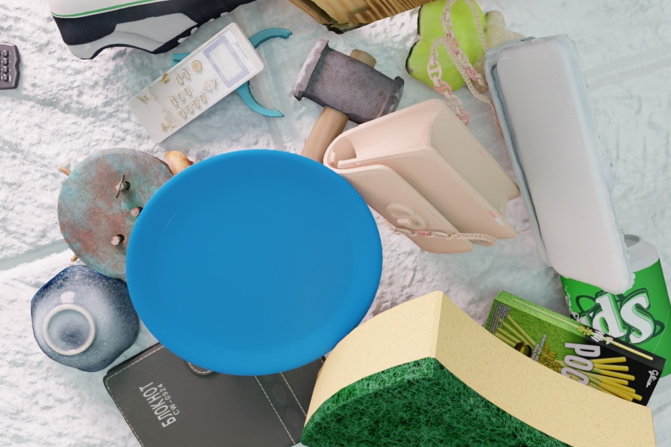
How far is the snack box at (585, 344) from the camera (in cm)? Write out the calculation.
Opposite edges: (488, 313), (656, 385)
Actual size ≈ 17.1 cm
Size in pixels = √((656 − 488)² + (385 − 313)²) = 183 px
Focal length ≈ 620 px
Distance = focal length × actual size / size in pixels = 620 × 17.1 / 183 = 57.9 cm
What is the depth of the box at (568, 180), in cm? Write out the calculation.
Opposite edges: (525, 38), (593, 285)
Actual size ≈ 21.8 cm
Size in pixels = √((593 − 525)² + (285 − 38)²) = 256 px
Distance = focal length × actual size / size in pixels = 620 × 21.8 / 256 = 52.8 cm
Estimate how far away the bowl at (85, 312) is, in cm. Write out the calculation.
Opposite edges: (31, 318), (139, 318)
Actual size ≈ 10.6 cm
Size in pixels = 139 − 31 = 108 px
Distance = focal length × actual size / size in pixels = 620 × 10.6 / 108 = 60.9 cm
